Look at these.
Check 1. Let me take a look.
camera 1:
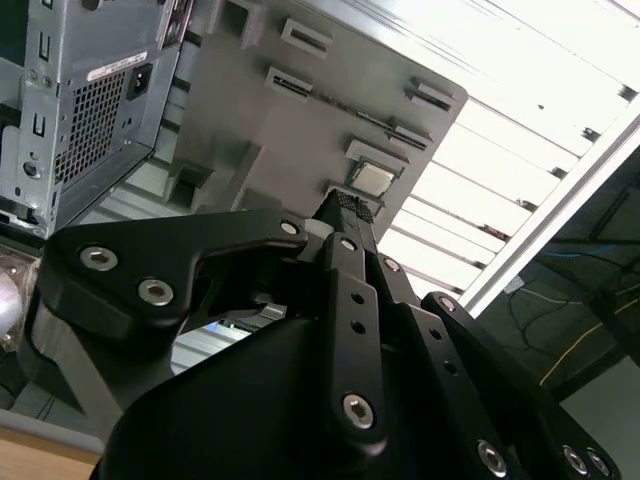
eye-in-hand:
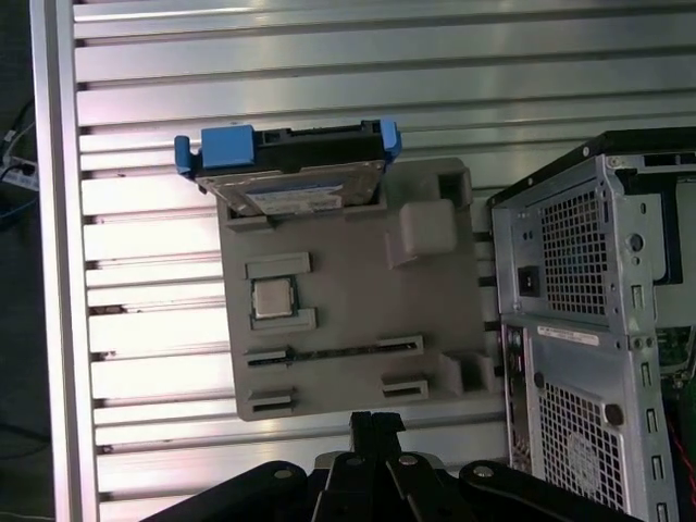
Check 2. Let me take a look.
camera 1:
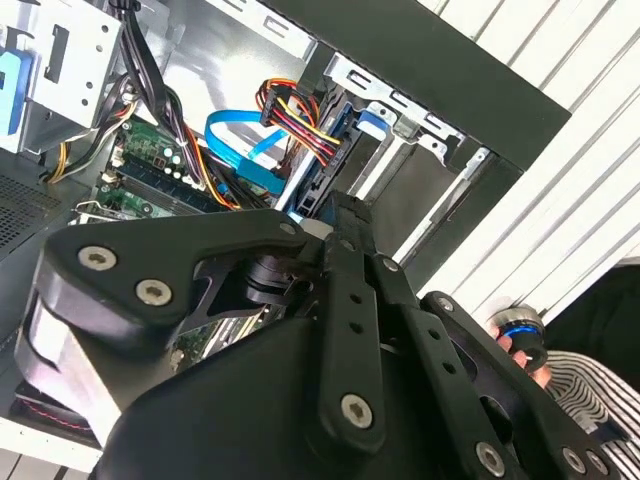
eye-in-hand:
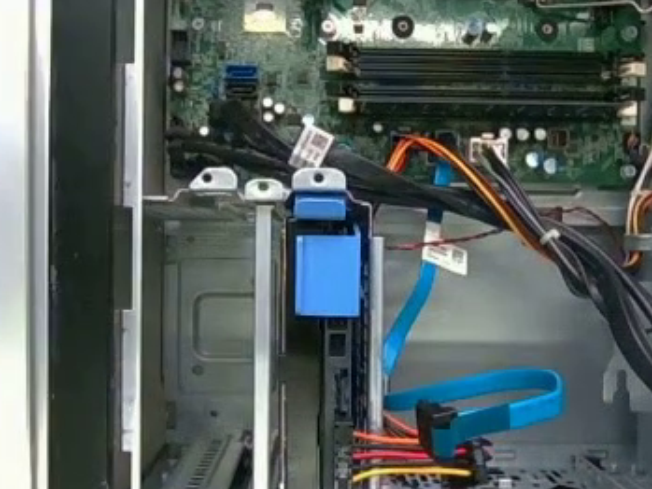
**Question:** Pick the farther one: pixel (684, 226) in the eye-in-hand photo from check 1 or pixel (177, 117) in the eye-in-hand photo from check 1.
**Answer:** It's pixel (177, 117) in the eye-in-hand photo from check 1.

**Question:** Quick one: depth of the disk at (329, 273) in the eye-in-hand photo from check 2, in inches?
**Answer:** 9.5 inches.

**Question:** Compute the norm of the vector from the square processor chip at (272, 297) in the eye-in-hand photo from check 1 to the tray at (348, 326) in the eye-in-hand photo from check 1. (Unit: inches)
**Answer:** They're about 2.7 inches apart.

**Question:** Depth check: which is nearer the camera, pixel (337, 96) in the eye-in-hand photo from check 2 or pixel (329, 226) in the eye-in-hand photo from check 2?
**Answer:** Pretty sure it's pixel (329, 226) in the eye-in-hand photo from check 2.

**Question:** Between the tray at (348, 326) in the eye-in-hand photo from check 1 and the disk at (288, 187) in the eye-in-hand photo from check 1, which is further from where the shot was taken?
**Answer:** Probably the tray.

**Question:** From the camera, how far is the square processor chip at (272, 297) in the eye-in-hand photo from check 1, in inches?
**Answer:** 14.1 inches from the camera.

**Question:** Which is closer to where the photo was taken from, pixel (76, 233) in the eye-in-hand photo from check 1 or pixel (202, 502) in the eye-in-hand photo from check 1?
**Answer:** Pixel (202, 502) in the eye-in-hand photo from check 1 is in front.

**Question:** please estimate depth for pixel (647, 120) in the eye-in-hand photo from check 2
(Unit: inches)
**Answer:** Pixel (647, 120) in the eye-in-hand photo from check 2 sits about 15.4 inches away.

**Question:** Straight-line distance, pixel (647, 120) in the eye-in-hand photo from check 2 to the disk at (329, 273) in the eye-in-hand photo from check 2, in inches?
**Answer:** 9.3 inches

